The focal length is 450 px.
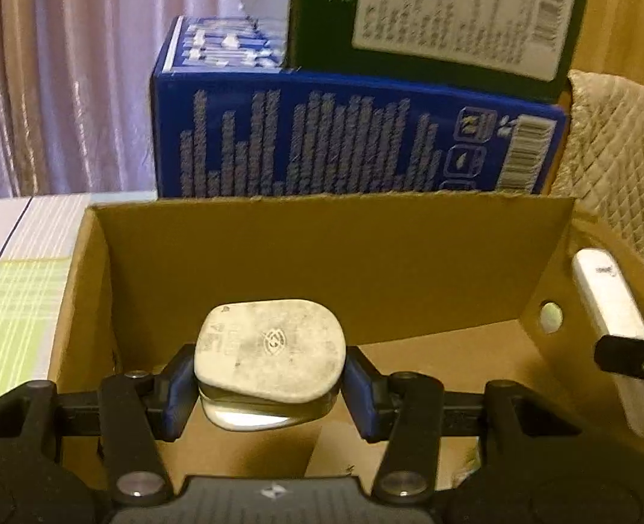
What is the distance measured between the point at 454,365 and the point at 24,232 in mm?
408

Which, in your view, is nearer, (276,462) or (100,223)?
(100,223)

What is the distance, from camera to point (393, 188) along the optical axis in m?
0.286

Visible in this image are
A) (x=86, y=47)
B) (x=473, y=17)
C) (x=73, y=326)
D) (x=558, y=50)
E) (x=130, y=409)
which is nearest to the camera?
(x=130, y=409)

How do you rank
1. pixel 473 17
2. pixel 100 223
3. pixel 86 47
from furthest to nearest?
pixel 86 47
pixel 473 17
pixel 100 223

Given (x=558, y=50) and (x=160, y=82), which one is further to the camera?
(x=558, y=50)

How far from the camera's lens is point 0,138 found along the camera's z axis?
3.368 feet

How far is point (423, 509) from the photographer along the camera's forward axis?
59 millimetres

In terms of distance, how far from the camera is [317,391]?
130 millimetres

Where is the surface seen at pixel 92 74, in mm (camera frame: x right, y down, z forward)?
(-616, -512, 1033)

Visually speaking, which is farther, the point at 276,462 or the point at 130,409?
the point at 276,462

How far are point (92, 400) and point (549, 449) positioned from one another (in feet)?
0.318

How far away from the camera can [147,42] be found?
3.409 ft

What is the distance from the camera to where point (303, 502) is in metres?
0.059

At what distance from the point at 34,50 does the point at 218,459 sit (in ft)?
3.796

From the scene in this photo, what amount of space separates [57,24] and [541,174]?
1.173 meters

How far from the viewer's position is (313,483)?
0.063m

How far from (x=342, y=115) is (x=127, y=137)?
113.8 centimetres

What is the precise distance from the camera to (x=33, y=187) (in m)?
1.142

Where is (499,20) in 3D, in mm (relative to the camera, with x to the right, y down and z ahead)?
(112, -144, 230)

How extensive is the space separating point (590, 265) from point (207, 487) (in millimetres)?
239

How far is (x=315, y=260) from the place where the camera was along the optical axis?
0.263m

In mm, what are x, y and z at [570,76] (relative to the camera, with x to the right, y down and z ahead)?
(326, -230, 478)
